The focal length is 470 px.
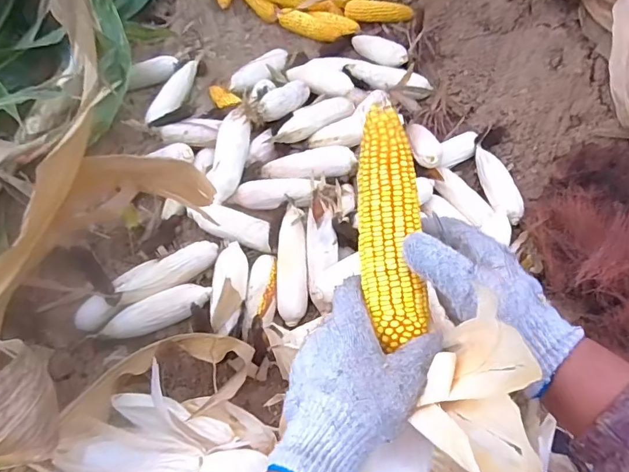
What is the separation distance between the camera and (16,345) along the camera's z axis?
0.383 metres

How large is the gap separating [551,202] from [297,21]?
0.879 metres

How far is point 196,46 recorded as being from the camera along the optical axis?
1.357m

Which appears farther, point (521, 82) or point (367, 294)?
point (521, 82)

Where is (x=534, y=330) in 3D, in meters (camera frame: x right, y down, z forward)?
(0.154, 0.066, 0.309)

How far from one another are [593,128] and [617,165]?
0.182 metres

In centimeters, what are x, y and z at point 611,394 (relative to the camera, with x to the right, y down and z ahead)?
(19.9, 10.6, 28.7)

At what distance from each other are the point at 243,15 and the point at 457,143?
0.756m

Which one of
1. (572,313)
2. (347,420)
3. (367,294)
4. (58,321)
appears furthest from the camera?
(58,321)

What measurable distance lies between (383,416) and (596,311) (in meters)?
0.622

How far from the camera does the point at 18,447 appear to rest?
1.291ft

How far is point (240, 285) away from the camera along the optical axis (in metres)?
0.875

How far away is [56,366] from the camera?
0.881 metres

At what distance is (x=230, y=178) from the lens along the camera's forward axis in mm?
993

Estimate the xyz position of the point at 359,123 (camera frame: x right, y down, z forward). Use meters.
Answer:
(0.105, -0.245, 1.079)

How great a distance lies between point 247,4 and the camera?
1.423 metres

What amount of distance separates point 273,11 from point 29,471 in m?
1.230

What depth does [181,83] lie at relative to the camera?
1.207 m

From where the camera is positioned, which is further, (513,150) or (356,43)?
(356,43)

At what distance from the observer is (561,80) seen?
1.020 m

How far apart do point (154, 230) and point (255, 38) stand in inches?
26.66

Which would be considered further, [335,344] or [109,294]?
[109,294]

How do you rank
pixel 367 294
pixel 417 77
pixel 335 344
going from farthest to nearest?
1. pixel 417 77
2. pixel 367 294
3. pixel 335 344
